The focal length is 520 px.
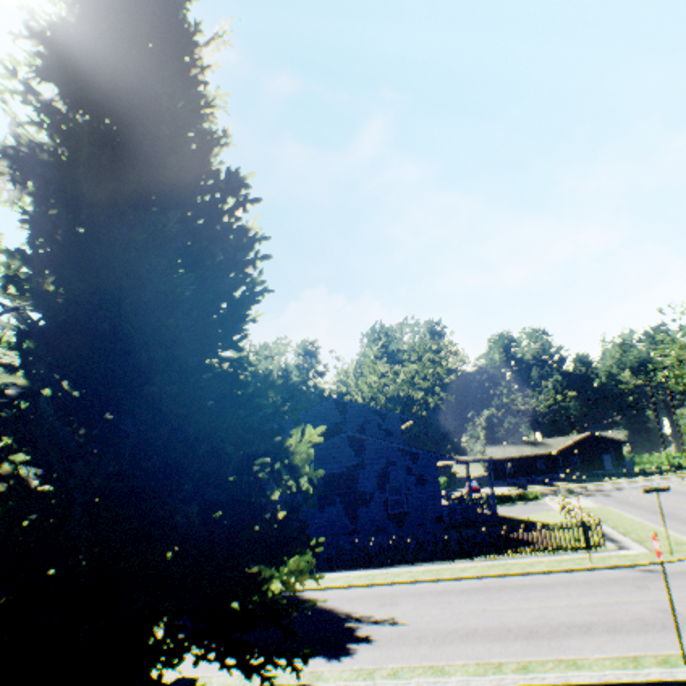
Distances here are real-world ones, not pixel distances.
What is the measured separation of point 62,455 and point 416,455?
2462cm

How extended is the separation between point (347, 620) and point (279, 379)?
981 cm

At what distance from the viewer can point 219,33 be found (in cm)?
1286

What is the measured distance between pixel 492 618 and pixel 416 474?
16.1m

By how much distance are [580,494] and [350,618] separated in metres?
42.7

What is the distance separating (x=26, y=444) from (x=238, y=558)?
3772mm

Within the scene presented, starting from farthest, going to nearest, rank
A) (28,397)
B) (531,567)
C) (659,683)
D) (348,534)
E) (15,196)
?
(348,534), (531,567), (15,196), (28,397), (659,683)

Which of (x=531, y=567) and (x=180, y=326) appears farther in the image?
(x=531, y=567)

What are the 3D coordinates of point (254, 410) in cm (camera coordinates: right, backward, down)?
(-153, -939, 117)

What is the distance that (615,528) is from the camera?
26498 millimetres

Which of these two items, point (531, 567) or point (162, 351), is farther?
point (531, 567)

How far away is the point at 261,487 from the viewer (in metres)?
10.3

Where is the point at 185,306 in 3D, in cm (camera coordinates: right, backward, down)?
(-292, -995, -70)

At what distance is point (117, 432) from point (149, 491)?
53.6 inches

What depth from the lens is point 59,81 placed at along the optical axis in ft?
32.1

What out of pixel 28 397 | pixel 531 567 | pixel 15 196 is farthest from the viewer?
pixel 531 567

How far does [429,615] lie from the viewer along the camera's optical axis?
15.4 m

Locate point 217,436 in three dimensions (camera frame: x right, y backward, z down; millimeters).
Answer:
(-2163, -9370, 1607)

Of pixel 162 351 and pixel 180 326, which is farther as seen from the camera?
pixel 180 326

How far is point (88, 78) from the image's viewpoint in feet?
30.6

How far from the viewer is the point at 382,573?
22192 millimetres

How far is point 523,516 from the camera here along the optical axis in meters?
37.4

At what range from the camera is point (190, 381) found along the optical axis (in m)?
9.93
